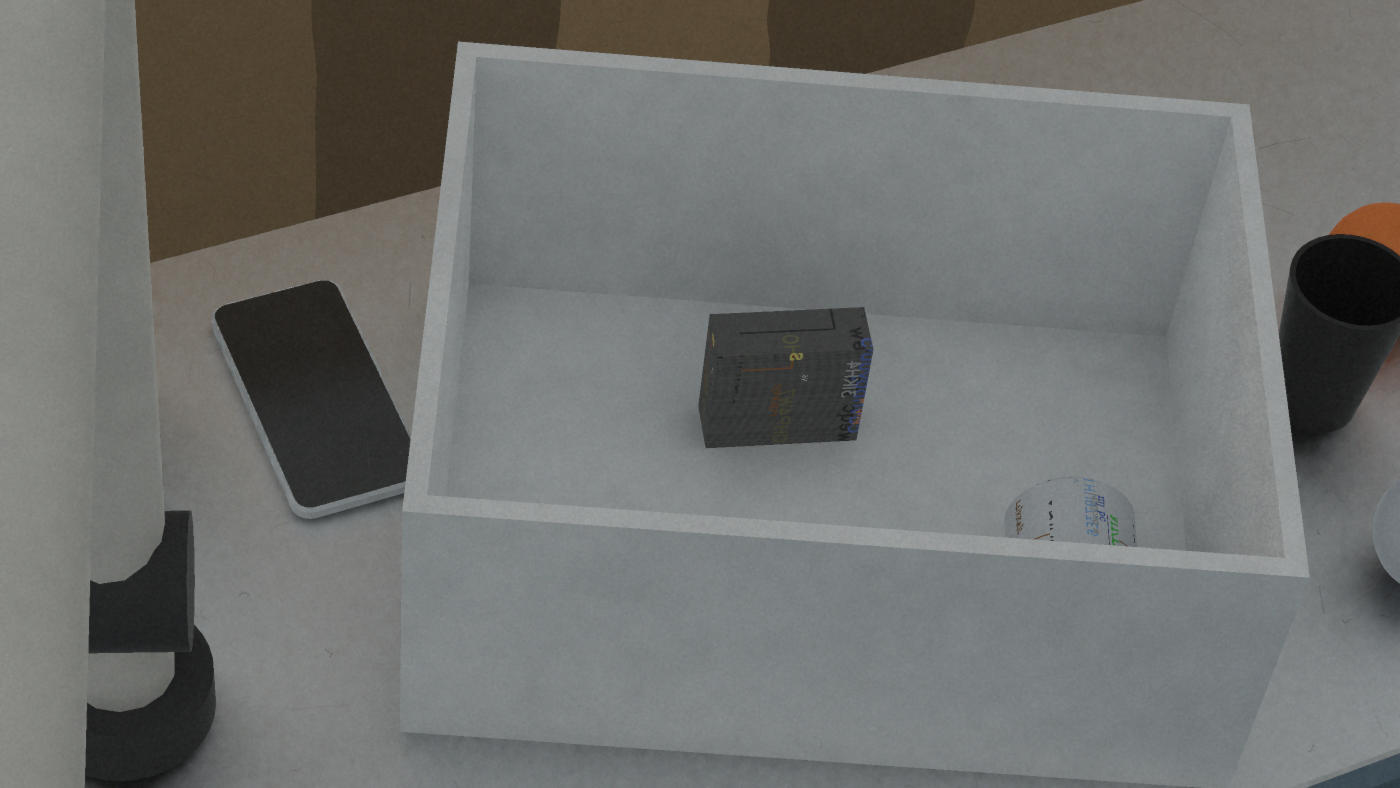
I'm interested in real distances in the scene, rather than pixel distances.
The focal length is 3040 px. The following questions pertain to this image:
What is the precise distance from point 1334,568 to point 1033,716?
0.23 m

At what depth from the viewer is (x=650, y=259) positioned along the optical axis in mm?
1619

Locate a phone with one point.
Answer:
(315, 397)

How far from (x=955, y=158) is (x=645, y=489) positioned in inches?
9.15

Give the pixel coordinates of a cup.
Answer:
[1327,345]

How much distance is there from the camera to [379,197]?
2.14 meters

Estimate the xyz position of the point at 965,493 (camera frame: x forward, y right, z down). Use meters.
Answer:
(1.571, 0.137, 0.051)

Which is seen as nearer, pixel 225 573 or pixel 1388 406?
pixel 225 573

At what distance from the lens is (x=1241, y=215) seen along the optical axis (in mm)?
1487

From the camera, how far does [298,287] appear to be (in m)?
1.62

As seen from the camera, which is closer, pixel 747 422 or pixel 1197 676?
pixel 1197 676

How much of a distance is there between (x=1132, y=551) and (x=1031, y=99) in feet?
0.94

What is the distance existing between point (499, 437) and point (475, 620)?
20.5cm

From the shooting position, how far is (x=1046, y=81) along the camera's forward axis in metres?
1.78

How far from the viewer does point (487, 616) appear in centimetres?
137.9

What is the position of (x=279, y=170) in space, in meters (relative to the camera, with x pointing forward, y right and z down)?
(2.080, -0.288, -0.153)

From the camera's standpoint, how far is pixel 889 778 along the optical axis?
1456 mm

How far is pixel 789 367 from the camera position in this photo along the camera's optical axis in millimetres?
1535
